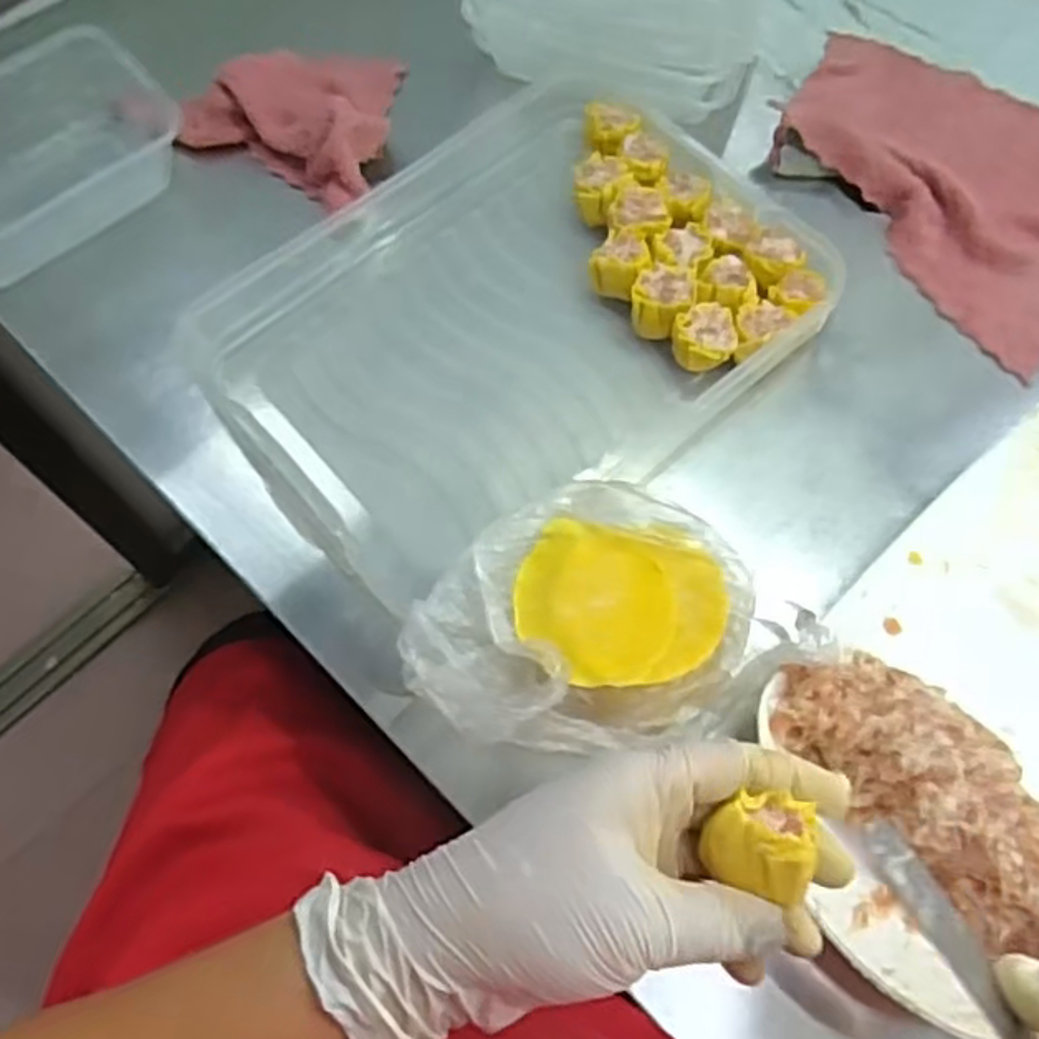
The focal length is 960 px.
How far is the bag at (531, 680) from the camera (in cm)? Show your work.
Endpoints: (397, 643), (835, 643)
Physical span ≈ 20.3 cm
Span in the image = 835 − 397 = 438 px
Distance = focal length × physical span ÷ span in the image = 960 × 20.3 ÷ 438 = 44.5 cm
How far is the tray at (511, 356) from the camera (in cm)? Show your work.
Endpoints: (277, 507), (760, 192)
Physical span ≈ 31.9 cm
Span in the image = √((760 − 277)² + (507 − 192)²) = 577 px
Distance = focal length × physical span ÷ span in the image = 960 × 31.9 ÷ 577 = 53.1 cm
